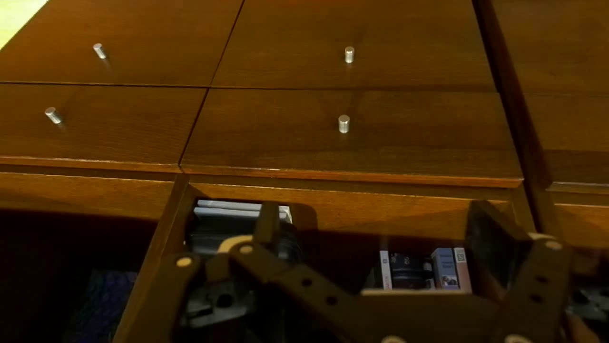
**Give me the range from the camera to the shelf lip at (380, 202). Give it in cm. Digits only.**
37.2

**Let me know the depth of the point at (384, 270). Give it in cm. Digits only.**
46.2

**How far does pixel (30, 24) lie from the point of view of this shot (cm)? Digits only.**
56.0

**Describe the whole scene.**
The view looks at a brown wooden cabinet with several closed fronts, each fitted with a small metal knob. Below them is an open compartment holding a few items, including some boxes. Dark gripper parts cover much of the bottom of the photo.

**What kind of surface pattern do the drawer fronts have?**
They have a brown wood-grain pattern.

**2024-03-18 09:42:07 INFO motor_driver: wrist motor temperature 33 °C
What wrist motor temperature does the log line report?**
33 °C

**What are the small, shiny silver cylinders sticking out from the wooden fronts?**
Metal knobs

